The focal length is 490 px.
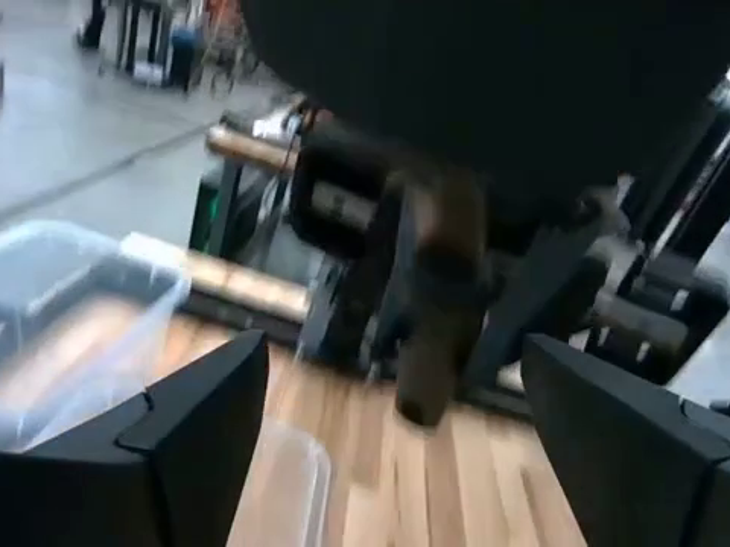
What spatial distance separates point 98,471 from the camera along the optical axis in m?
0.049

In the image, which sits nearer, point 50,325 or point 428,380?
point 428,380

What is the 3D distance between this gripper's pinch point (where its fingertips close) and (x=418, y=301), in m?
0.040

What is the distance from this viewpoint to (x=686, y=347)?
0.199 metres

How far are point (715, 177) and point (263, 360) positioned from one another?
2.207 feet

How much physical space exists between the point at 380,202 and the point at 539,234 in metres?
0.073

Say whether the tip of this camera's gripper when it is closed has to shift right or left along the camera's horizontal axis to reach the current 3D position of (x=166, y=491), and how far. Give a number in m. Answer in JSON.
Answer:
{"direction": "left", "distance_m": 0.033}

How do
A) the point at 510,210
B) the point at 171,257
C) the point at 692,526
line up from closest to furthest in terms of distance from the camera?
the point at 692,526 → the point at 510,210 → the point at 171,257

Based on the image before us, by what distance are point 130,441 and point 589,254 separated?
0.181m

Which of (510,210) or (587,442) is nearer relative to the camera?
(587,442)

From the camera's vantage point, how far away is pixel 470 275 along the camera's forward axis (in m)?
0.138

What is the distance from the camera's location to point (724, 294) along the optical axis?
7.56 inches

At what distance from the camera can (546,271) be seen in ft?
0.625

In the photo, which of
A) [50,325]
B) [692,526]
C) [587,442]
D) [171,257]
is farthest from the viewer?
[171,257]

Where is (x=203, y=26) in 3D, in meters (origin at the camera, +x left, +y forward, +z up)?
(1.589, 4.773, 2.419)

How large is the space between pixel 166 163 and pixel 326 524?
351.6 cm

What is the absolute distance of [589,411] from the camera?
0.081 m

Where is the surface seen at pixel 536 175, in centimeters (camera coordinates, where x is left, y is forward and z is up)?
(-2.2, 6.4, 1.3)

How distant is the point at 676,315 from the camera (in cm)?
20.1

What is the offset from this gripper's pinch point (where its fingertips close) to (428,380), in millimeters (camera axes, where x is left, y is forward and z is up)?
(-14, 59, -17)

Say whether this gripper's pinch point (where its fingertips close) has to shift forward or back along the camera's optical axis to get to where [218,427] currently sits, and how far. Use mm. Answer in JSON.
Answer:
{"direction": "back", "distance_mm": 32}

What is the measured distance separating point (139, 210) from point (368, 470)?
2.625m

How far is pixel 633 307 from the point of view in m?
0.207

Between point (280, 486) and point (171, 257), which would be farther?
point (171, 257)

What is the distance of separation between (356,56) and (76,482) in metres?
0.058

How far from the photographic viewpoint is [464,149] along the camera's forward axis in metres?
0.066

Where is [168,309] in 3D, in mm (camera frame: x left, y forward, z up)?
(203, 502, -37)
